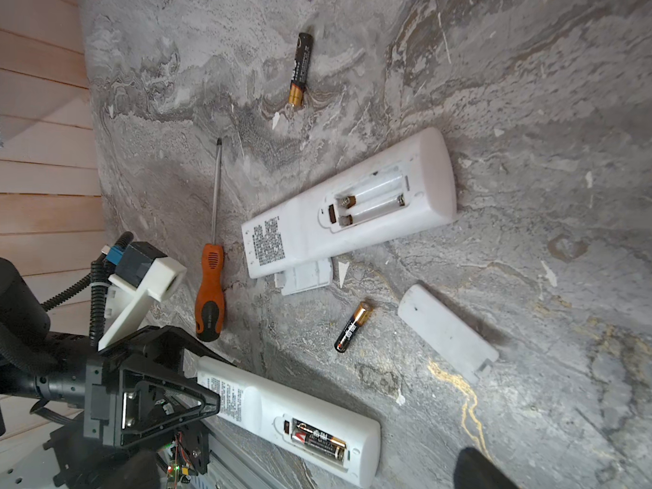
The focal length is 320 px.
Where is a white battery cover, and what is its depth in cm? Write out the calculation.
Pixel: (446, 328)
Endpoints: (432, 348), (459, 318)
Size in the image = √((459 − 432)² + (348 − 318)²) = 40 px
Actual size ≈ 2.4 cm
Distance = focal length × actual size / size in the image = 320 × 2.4 / 40 = 19.2 cm
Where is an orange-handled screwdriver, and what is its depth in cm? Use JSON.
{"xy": [211, 296], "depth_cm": 34.3}
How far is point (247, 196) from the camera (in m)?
0.308
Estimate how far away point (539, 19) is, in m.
0.146
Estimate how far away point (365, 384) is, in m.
0.246
